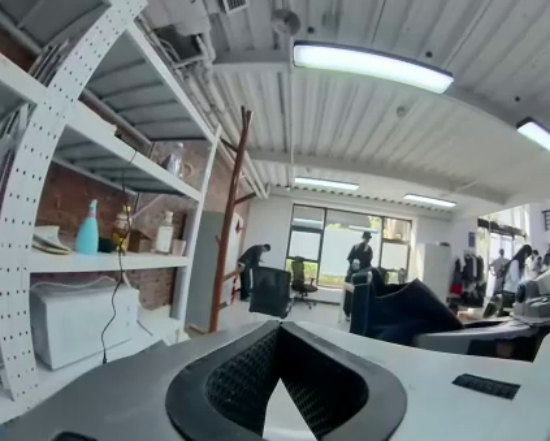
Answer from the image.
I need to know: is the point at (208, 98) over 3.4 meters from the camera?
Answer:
no
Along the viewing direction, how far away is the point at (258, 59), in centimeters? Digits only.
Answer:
144.1
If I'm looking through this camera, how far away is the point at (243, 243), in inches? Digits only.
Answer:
186.3
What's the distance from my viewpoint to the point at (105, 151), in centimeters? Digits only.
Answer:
63.0
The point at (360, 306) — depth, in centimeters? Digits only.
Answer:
20.8
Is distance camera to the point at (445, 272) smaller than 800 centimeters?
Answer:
yes
